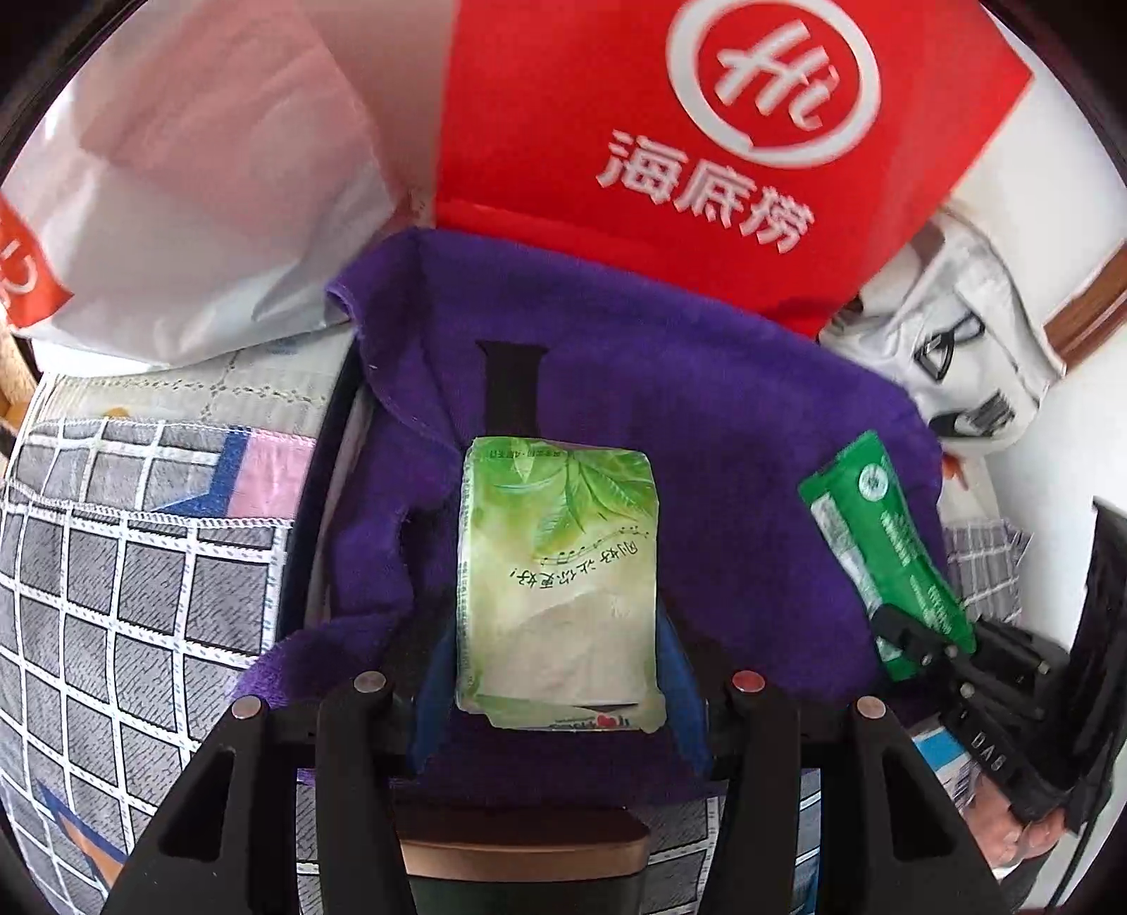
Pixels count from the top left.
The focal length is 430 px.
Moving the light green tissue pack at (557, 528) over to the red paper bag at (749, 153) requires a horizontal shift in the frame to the right.
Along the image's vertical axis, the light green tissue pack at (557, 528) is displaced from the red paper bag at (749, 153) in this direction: down.
